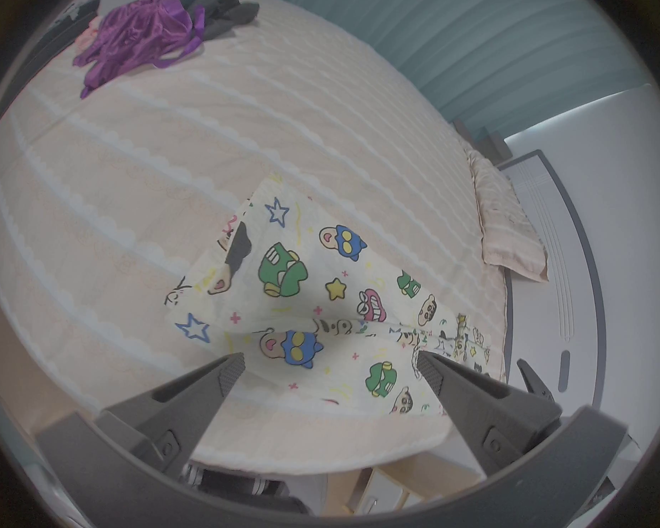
Along the camera's viewing axis, pixel column 245, row 390 is 0.132m out.
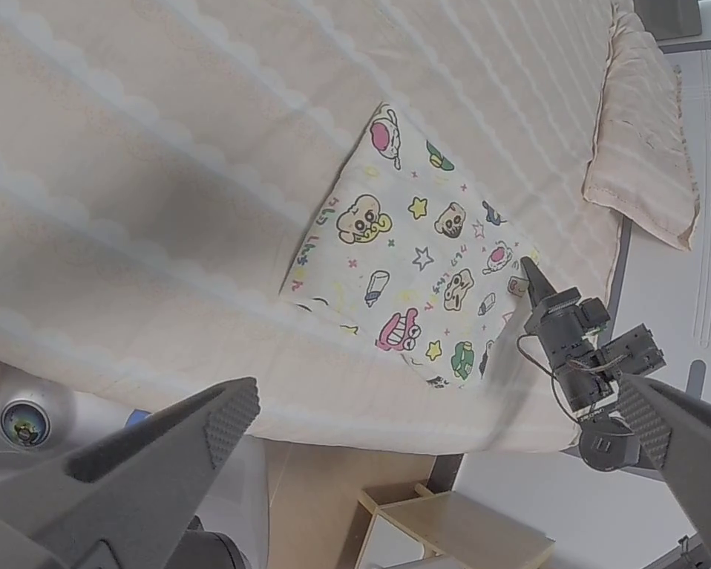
Along the camera's viewing axis, pixel column 510, row 6 is 0.446m out.
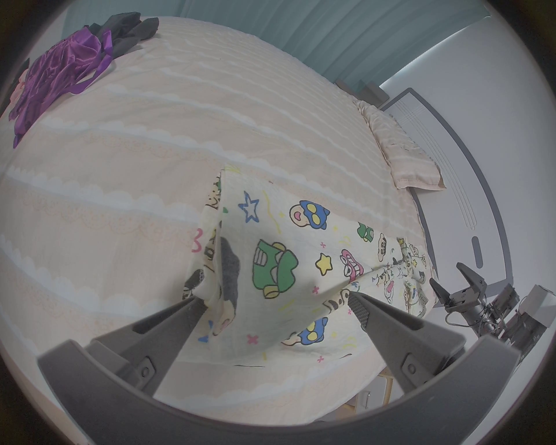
Along the camera's viewing axis, pixel column 250, row 314 is 0.099m out.
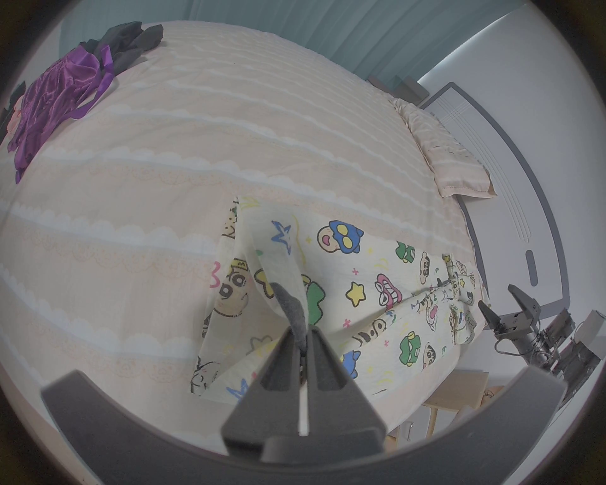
Along the camera's viewing axis, pixel column 411, row 285 is 0.203m out.
